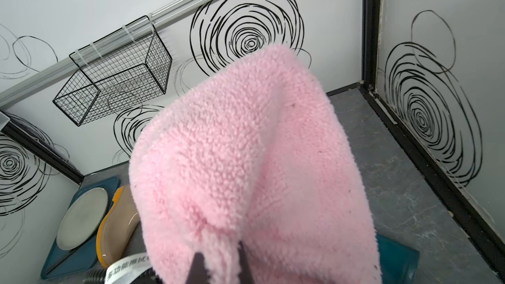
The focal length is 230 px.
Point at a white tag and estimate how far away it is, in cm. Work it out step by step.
Position in the image: (125, 273)
Endpoints: (116, 261), (131, 283)
Apparent size = sqrt((131 - 116)^2 + (283 - 261)^2) = 27 px
Physical size: about 2.8 cm
Depth = focal length * physical size / apparent size = 230 * 2.8 / 27 = 23.9 cm
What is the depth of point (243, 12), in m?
0.606
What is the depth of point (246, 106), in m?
0.101
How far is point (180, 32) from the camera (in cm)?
64.2
